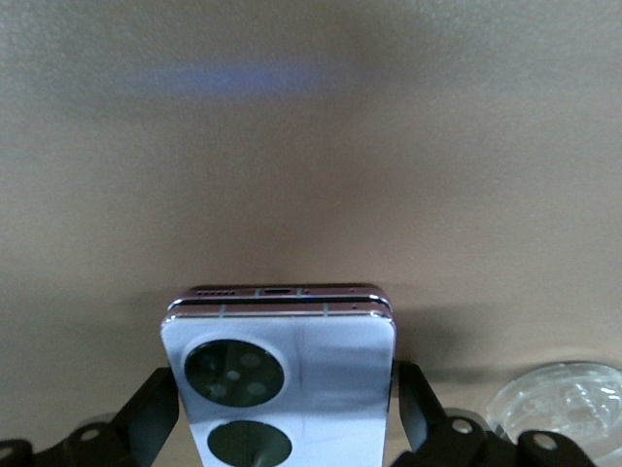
how much sideways and how much vertical for the gripper to target the phone at <293, 361>
Measure in metres. No need to be exact. Number only. Use signs: + is right and up. Answer: (0.00, 0.02)
